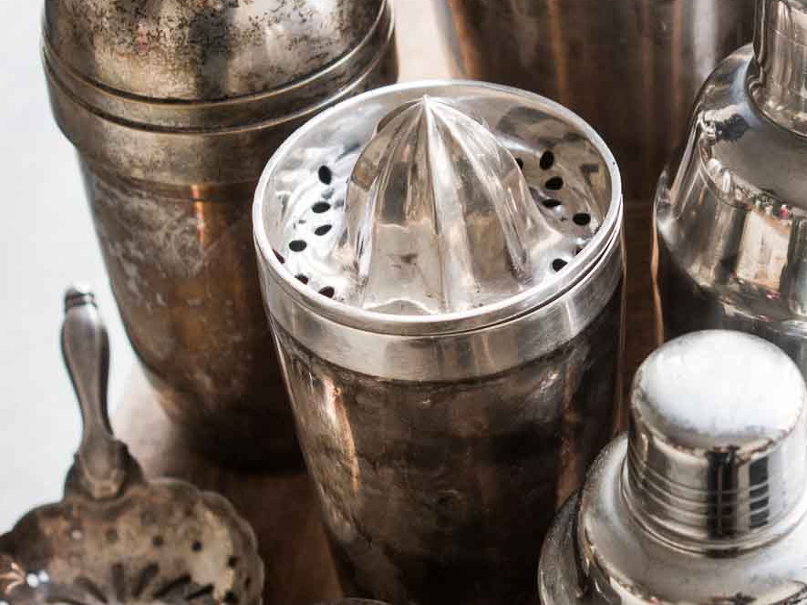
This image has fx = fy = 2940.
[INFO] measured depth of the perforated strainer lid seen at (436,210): 0.679 metres
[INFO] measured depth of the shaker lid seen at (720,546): 0.639 metres
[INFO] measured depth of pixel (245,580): 0.784 metres
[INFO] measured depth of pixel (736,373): 0.637 metres
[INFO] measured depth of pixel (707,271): 0.681 metres
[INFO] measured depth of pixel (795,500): 0.643 metres
